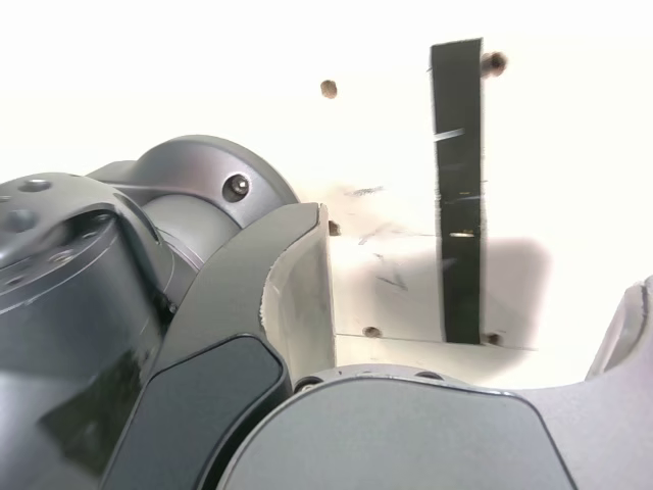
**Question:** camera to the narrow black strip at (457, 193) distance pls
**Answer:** Around 179 mm.

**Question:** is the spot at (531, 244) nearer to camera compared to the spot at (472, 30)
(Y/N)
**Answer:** N

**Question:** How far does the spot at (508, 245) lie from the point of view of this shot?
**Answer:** The spot at (508, 245) sits about 185 mm away.

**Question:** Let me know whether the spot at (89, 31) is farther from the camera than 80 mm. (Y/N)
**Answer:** Y

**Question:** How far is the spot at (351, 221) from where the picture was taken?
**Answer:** I'd estimate 202 mm.

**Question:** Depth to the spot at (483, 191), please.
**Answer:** Roughly 175 mm.

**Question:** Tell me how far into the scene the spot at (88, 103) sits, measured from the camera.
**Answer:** It's roughly 209 mm from the lens.

